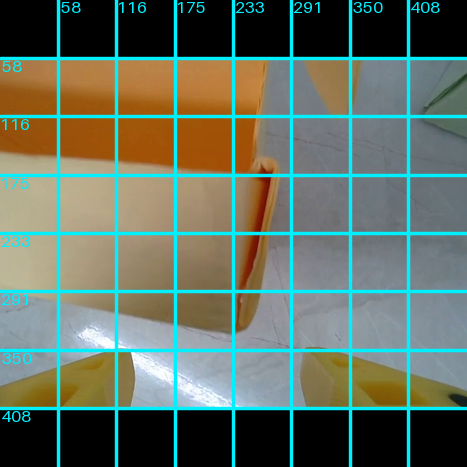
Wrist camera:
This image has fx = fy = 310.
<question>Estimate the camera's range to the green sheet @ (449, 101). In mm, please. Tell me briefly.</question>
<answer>135 millimeters.</answer>
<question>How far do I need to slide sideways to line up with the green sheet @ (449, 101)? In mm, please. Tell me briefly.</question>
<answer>Looks like 103 millimeters right.</answer>
